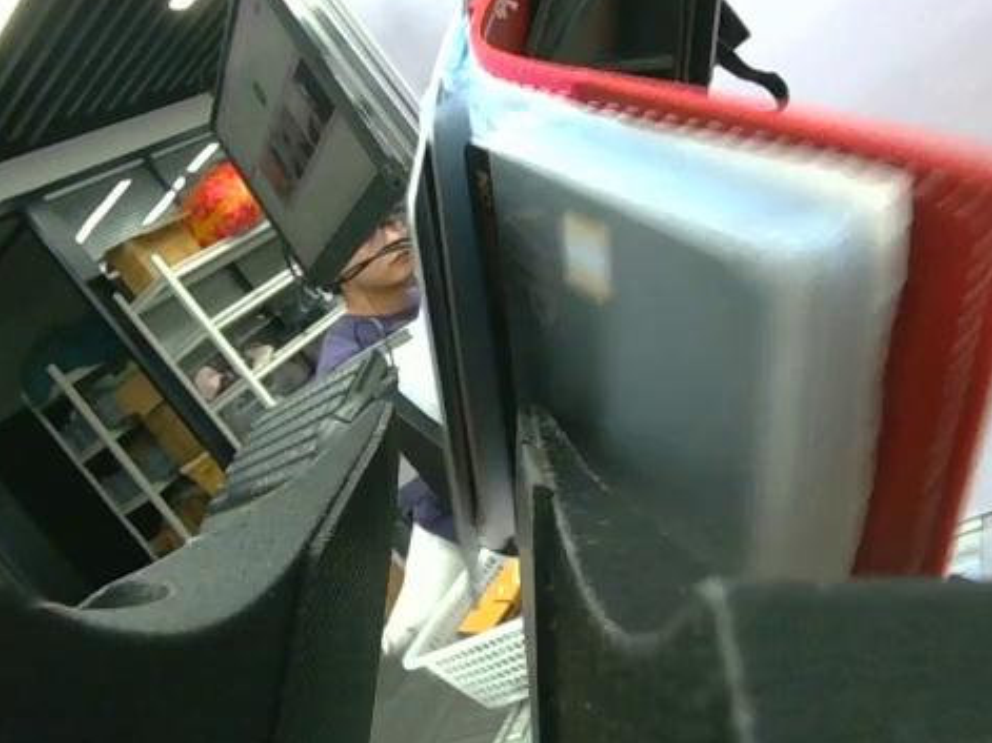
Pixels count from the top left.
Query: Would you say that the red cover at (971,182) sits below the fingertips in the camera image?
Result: no
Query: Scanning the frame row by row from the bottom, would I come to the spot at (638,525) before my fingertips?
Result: yes
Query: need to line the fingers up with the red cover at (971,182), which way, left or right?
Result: right
